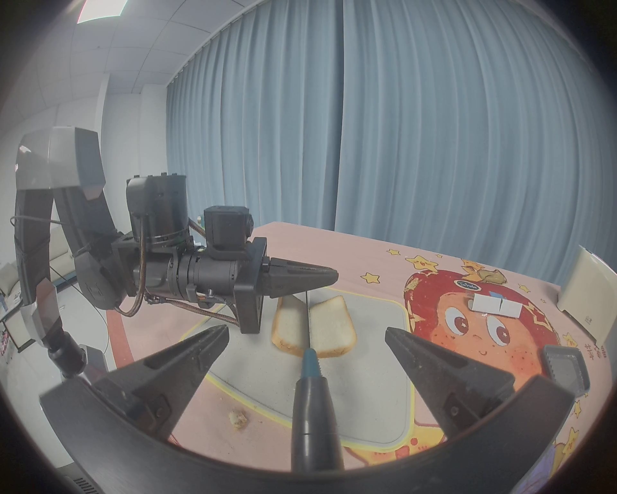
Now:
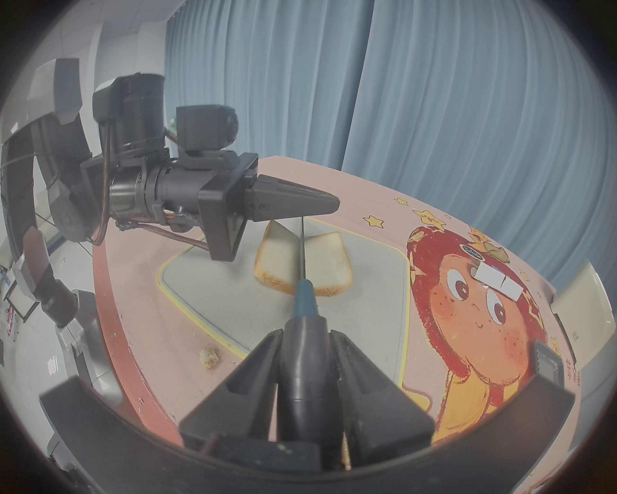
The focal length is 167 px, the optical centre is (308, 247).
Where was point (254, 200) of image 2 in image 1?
[270, 282]
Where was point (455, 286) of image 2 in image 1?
[454, 323]
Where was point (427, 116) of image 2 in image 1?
[405, 163]
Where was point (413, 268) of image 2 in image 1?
[411, 316]
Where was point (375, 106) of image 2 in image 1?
[358, 163]
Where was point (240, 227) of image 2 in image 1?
[261, 304]
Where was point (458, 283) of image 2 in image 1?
[457, 319]
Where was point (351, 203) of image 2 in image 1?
[349, 263]
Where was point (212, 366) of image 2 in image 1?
[241, 426]
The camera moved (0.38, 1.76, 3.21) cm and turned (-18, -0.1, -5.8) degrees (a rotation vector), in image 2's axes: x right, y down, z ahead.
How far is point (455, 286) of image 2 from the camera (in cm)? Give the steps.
Match in image 1: (454, 323)
Lens distortion: too large to triangulate
Depth ≈ 18.0 cm
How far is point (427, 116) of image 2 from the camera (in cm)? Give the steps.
Match in image 1: (405, 163)
Lens distortion: too large to triangulate
Depth ≈ 55.8 cm
